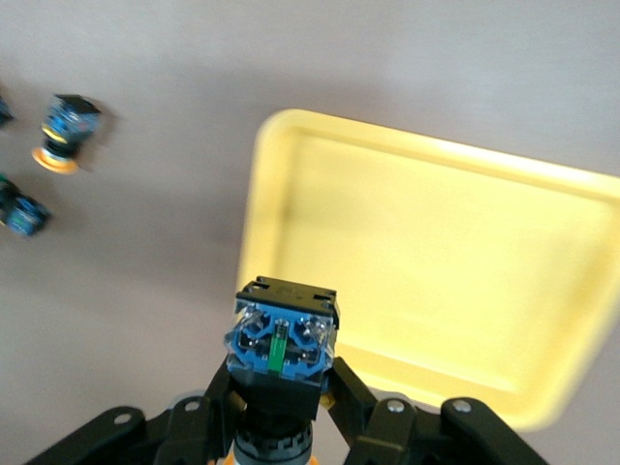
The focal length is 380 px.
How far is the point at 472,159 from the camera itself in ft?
1.01

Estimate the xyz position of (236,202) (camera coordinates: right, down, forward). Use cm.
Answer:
(-8.0, -3.3, 39.8)

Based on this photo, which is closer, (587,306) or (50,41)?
(587,306)

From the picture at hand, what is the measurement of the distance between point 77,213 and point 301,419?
1.452ft

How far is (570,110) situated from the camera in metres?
0.30

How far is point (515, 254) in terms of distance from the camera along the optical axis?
34.7 cm

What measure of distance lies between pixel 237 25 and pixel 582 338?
421 millimetres

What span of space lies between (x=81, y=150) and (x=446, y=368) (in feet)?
1.55

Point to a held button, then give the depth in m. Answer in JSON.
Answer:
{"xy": [282, 339], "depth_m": 0.119}

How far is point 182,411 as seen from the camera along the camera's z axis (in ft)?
0.37

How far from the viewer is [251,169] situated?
1.249ft

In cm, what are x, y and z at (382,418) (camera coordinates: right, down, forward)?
(1.9, 5.0, 10.2)

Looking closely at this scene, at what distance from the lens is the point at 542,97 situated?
30.1 cm

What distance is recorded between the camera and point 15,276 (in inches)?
20.32

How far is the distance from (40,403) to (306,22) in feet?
2.26

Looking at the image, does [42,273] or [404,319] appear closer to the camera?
[404,319]

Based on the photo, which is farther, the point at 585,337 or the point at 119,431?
the point at 585,337

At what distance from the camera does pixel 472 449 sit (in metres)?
0.09
